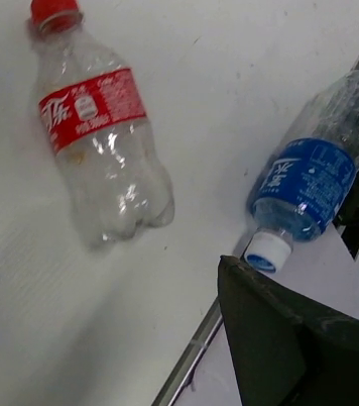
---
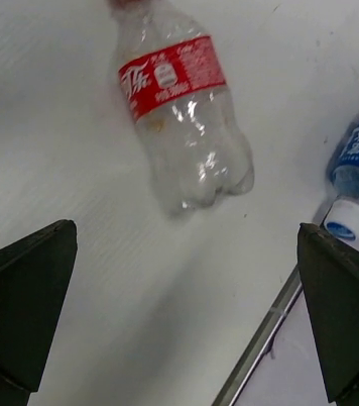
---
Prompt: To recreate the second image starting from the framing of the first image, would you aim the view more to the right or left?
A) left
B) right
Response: A) left

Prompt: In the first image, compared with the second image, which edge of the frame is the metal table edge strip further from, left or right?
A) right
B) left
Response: A) right

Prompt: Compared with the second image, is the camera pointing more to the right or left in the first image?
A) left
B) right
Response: B) right

